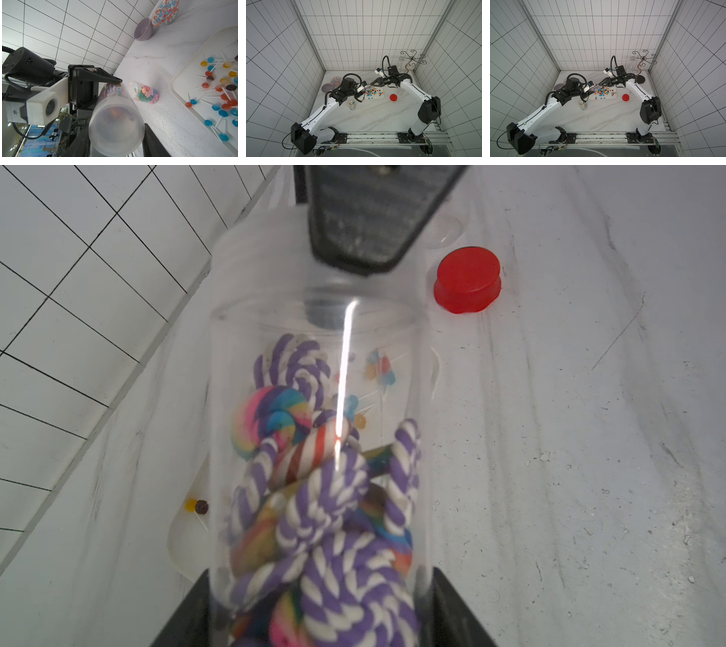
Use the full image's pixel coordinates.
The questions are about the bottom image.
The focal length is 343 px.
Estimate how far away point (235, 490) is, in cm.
6.8
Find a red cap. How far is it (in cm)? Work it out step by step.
Location: (467, 280)
Edges: (467, 246), (467, 312)
Size in pixels = 312 - 246 = 66 px
Real size ≈ 6.9 cm
Depth = focal length * real size / size in pixels = 343 * 6.9 / 66 = 35.9 cm
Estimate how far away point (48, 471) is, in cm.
47.2
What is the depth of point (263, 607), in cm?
6.1
